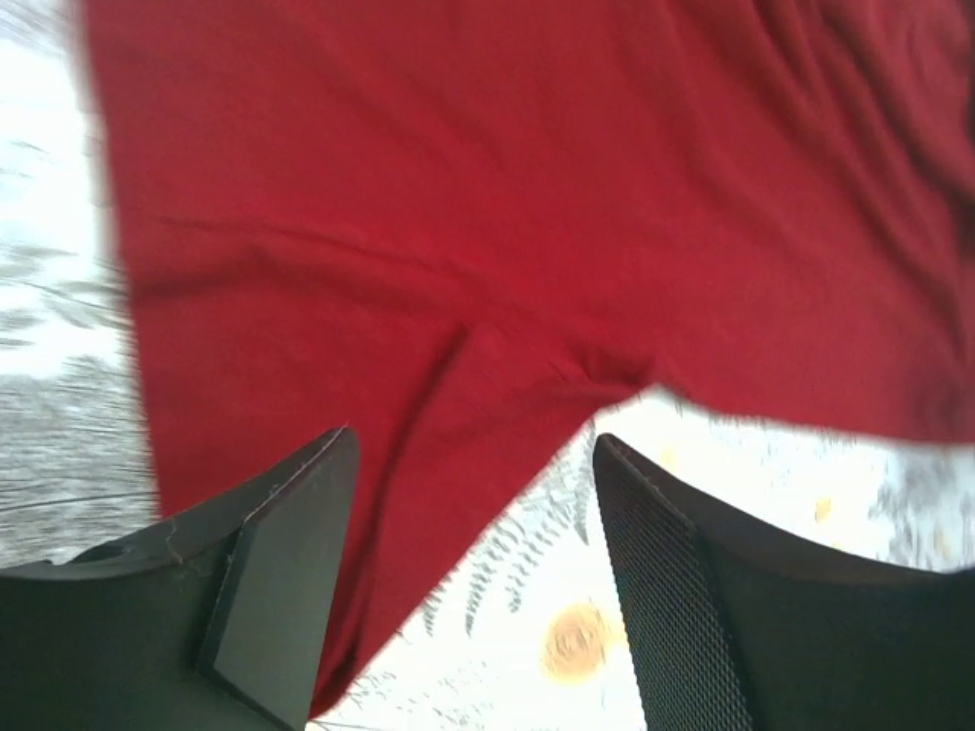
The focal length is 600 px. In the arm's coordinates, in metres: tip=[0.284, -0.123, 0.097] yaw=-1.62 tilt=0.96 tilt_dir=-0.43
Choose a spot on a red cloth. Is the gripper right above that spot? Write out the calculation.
Red cloth: pixel (459, 200)
Where the gripper would land: (367, 416)
Offset right in the image ≈ 0.036 m
Offset up in the image ≈ 0.084 m
Image right, in the arm's axes = (cos(yaw), sin(yaw)) = (cos(-1.62), sin(-1.62)) = (-0.049, -0.999)
Image up, in the arm's axes = (-sin(yaw), cos(yaw)) = (0.999, -0.049)
Move = offset right · image right + offset up · image up = 0.036 · (-0.049, -0.999) + 0.084 · (0.999, -0.049) = (0.082, -0.040) m
New position = tip + move = (0.284, -0.123) + (0.082, -0.040) = (0.366, -0.163) m
Length of the move = √(0.082² + (-0.040)²) = 0.091 m
Lined up (within 0.02 m)? 0.091 ≥ 0.02, so no
